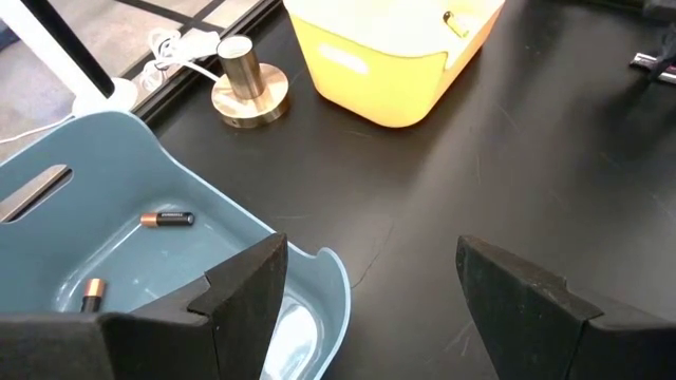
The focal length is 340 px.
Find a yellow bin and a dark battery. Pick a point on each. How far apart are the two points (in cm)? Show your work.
Yellow bin: at (386, 52), depth ≈ 33.8 cm
Dark battery: at (158, 220), depth ≈ 35.9 cm
Gap across the image ≈ 29.1 cm
Depth gap = 35.9 − 33.8 = 2.1 cm
Straight-line distance = √(gap across the image² + depth gap²) = √(29.1² + 2.1²) = 29.2 cm
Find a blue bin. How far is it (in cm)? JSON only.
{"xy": [78, 239], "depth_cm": 33.3}
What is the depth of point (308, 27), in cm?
37.3
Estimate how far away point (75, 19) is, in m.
2.352
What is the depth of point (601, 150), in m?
0.402
